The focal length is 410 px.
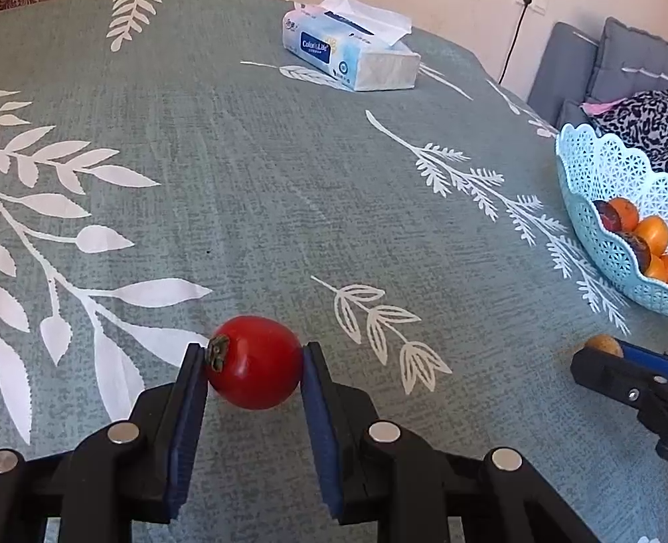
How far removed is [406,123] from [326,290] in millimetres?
211

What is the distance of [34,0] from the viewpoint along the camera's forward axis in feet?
1.567

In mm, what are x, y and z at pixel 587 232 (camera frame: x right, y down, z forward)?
(188, -25, 257)

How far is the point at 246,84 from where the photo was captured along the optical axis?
1.021 feet

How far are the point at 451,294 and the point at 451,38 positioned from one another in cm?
133.8

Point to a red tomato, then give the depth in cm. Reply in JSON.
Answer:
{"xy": [255, 362], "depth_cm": 10.8}

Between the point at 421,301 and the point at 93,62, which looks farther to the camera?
the point at 93,62

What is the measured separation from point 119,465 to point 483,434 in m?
0.148

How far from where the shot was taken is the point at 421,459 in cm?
7.5

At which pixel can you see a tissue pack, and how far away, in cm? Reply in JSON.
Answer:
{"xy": [351, 52], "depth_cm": 33.6}

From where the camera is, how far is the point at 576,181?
0.334 meters

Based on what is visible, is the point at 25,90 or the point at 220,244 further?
the point at 25,90

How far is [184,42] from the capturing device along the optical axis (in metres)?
0.351

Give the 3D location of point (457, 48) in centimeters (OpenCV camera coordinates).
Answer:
(21.2, -34.3, 56.1)

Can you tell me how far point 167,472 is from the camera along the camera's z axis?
0.067 m

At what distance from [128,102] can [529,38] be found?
159.4cm

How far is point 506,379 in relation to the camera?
18.4cm

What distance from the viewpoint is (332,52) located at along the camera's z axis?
35.1 cm
